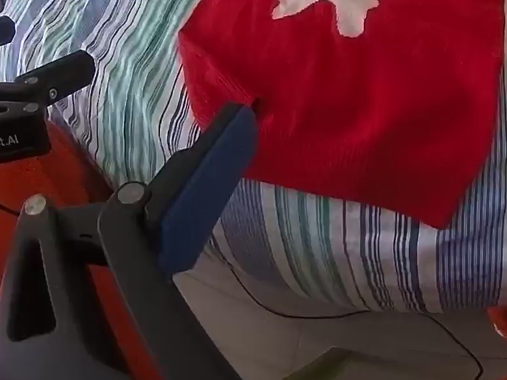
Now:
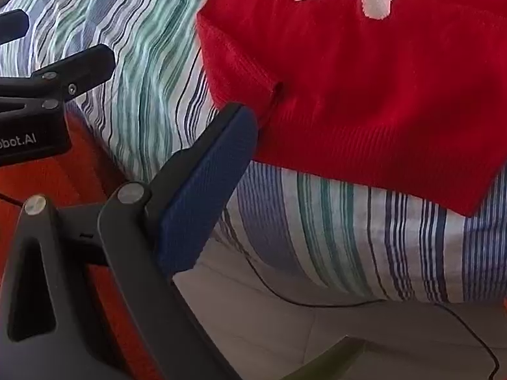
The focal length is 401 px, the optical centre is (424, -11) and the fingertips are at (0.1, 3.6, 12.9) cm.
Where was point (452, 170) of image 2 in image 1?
[426, 184]
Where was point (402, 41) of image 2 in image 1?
[375, 58]
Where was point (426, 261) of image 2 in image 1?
[401, 272]
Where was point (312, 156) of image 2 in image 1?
[289, 170]
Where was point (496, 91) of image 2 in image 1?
[467, 106]
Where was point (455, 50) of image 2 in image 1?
[427, 67]
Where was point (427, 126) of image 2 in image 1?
[399, 142]
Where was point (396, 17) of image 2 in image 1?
[370, 35]
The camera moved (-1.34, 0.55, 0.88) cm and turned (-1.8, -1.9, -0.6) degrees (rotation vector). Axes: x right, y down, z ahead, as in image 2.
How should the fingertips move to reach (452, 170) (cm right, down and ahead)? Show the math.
In image 1: (426, 184)
Lens distortion: too large to triangulate
Estimated depth: about 27.7 cm
Right of the camera: about 2.1 cm
Down from the camera: about 13.5 cm
From the fingertips = (right, down, depth) - fingertips = (2.1, 13.5, 27.7) - (0.1, 3.6, 12.9) = (2.0, 9.9, 14.8) cm
Between the fingers? no
